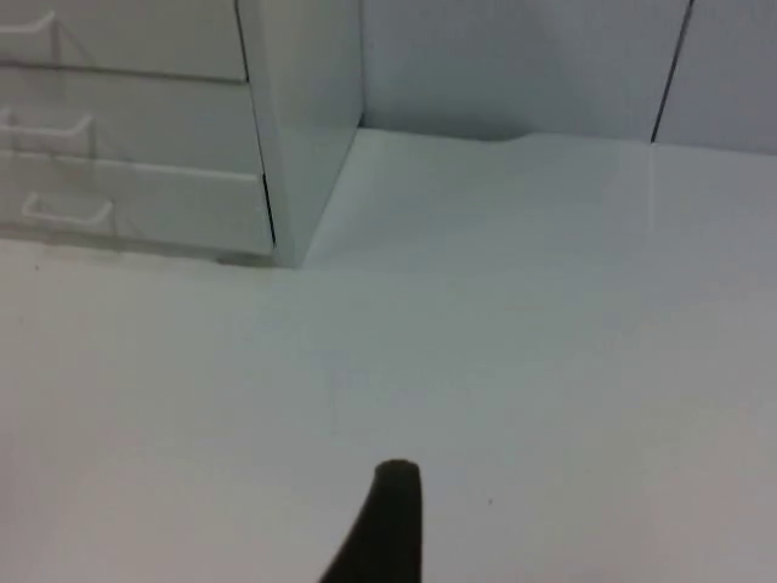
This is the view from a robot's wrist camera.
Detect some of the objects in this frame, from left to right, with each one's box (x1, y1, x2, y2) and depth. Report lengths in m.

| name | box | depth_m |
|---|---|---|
| white drawer cabinet | [0, 0, 245, 80] | 0.469 |
| white drawer cabinet | [0, 67, 262, 175] | 0.524 |

